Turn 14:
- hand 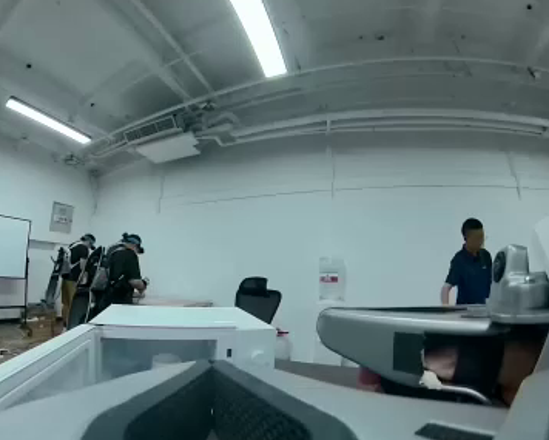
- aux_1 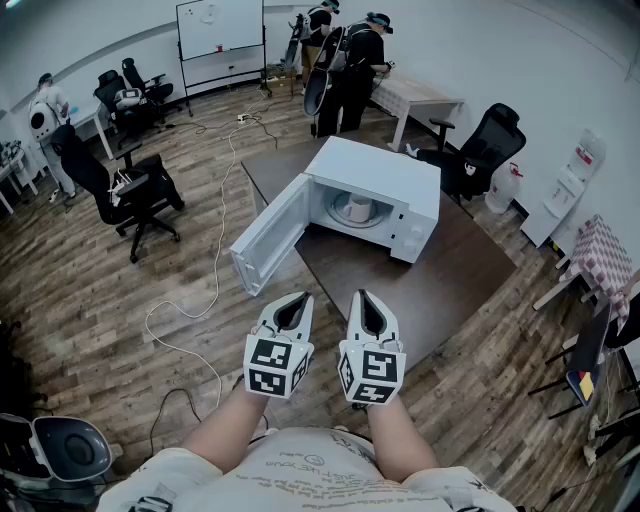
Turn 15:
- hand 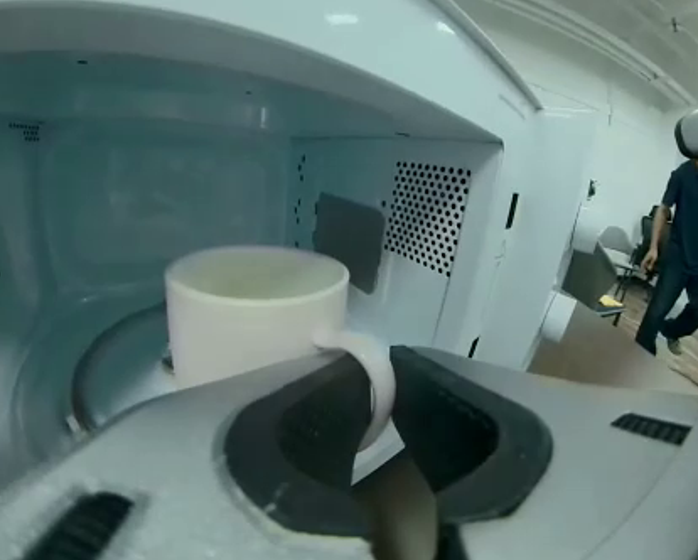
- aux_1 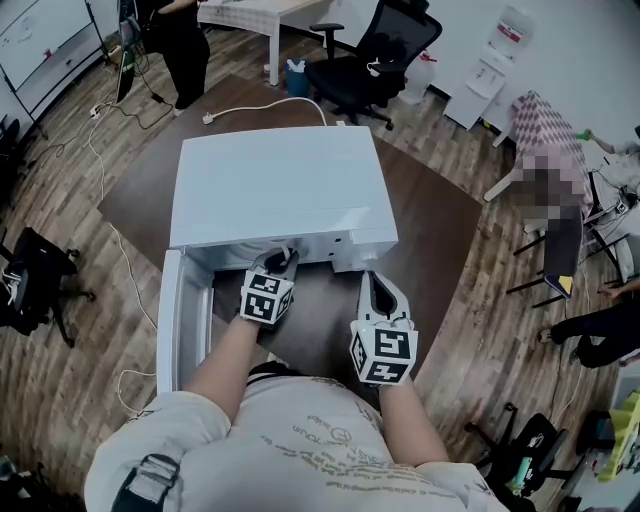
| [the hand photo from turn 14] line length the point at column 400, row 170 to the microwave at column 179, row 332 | 300 cm |
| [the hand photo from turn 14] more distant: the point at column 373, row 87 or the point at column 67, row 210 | the point at column 67, row 210 |
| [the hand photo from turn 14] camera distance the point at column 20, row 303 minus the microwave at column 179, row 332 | 153 cm |
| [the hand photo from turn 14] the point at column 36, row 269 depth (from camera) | 243 cm |
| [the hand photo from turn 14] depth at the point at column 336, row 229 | 276 cm |
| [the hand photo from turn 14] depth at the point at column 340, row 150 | 298 cm |
